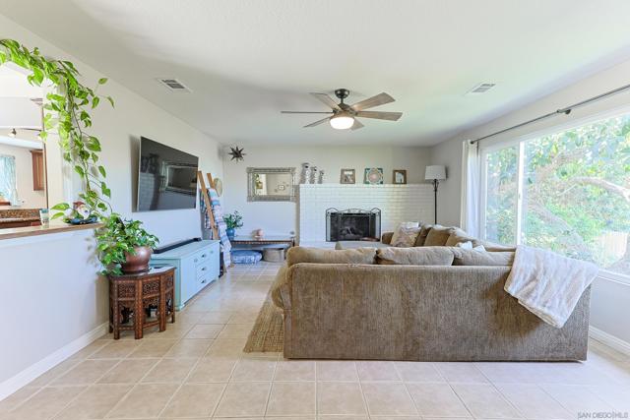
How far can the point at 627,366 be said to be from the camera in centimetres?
208

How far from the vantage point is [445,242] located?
3.68 metres

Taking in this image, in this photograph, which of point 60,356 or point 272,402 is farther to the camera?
point 60,356

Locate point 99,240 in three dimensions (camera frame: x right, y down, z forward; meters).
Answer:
(-1.85, 0.26, 2.47)

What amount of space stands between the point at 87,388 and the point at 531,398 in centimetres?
276

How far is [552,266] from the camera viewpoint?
6.86 feet

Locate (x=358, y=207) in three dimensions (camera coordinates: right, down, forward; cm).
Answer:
(91, -6, 598)

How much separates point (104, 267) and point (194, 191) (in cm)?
190

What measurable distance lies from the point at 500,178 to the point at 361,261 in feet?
9.34

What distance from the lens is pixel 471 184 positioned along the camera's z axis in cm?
427

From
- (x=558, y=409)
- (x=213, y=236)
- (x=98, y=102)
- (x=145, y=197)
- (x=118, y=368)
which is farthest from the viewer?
(x=213, y=236)

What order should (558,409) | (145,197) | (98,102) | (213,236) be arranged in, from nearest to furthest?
1. (558,409)
2. (98,102)
3. (145,197)
4. (213,236)

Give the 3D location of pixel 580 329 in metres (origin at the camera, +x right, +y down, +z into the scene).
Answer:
(1.93, 0.86, 2.08)

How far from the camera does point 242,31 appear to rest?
1887 mm

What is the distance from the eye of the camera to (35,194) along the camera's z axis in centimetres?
420

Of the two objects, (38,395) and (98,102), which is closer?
(38,395)

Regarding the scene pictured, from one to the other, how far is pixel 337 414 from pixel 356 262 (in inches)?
39.4

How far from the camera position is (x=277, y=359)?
2.16m

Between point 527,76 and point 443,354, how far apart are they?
251 cm

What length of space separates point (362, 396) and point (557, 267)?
1682 mm

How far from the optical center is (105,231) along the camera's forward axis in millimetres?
2516

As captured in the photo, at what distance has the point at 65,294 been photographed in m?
2.15

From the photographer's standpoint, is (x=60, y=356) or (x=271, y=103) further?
(x=271, y=103)
